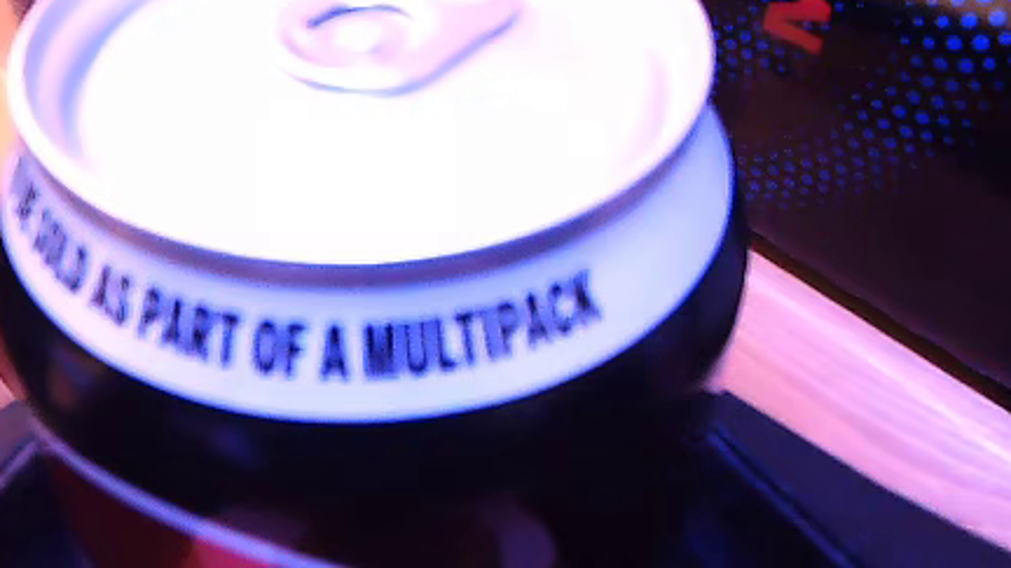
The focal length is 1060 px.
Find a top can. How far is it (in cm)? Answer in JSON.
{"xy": [340, 68], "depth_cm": 8.3}
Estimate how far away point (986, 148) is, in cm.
16.2
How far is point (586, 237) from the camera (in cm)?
7.2
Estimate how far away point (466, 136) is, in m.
0.077
